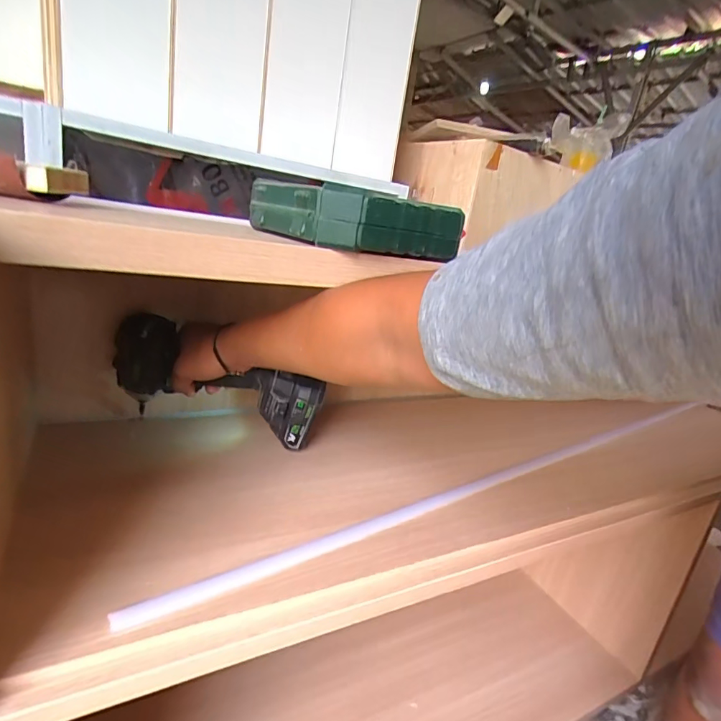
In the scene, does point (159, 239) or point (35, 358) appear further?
point (35, 358)

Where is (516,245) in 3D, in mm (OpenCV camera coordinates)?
(79, -58, 232)

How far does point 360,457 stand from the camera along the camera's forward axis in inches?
23.32

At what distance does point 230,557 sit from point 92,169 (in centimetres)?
55.2

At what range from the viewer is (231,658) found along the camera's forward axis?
1.085 ft

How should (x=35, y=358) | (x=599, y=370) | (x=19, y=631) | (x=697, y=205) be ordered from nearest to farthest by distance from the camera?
(x=697, y=205) → (x=599, y=370) → (x=19, y=631) → (x=35, y=358)

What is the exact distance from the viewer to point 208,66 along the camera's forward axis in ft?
3.38

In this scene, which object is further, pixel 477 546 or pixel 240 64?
pixel 240 64

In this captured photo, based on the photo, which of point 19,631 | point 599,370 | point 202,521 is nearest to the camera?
point 599,370

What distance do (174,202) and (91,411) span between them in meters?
0.31

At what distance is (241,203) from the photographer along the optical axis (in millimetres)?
739

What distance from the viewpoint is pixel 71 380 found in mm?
564

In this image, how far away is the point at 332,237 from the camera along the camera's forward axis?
0.34 metres

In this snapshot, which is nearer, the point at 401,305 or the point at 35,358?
the point at 401,305

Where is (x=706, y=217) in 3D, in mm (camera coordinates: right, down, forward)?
(116, -48, 154)

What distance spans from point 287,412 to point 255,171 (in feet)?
1.22

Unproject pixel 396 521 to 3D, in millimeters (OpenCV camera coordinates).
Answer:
(37, 168, 477)

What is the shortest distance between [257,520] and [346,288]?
255mm

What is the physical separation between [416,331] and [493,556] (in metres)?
0.30

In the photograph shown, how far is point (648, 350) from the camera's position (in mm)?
181

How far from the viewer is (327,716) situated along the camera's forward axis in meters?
0.66

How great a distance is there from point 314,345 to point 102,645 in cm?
24.9

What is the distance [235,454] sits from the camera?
562 mm
